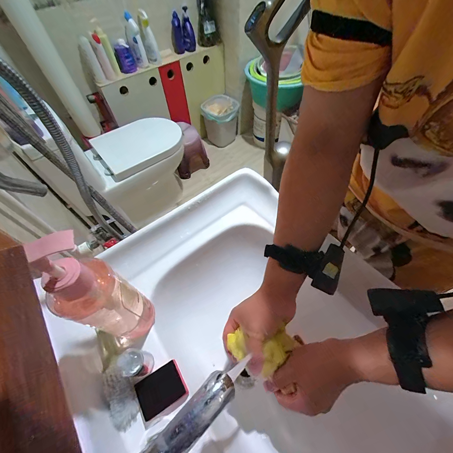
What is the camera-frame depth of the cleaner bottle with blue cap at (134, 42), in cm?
120.8
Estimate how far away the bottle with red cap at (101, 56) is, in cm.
114.7
